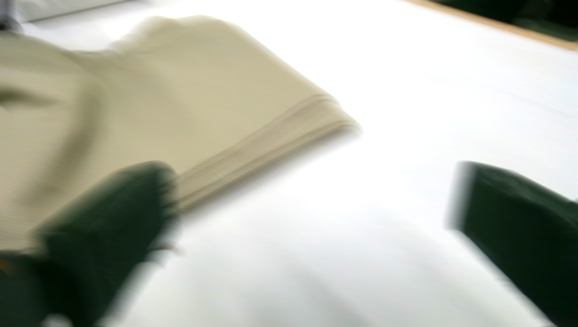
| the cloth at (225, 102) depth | 22.0cm |
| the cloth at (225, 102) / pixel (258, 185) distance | 8.1cm |
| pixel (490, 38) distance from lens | 34.0cm |
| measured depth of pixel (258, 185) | 17.1cm |
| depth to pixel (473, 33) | 34.8cm |
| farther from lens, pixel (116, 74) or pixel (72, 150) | pixel (116, 74) |
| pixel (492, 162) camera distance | 19.6cm |
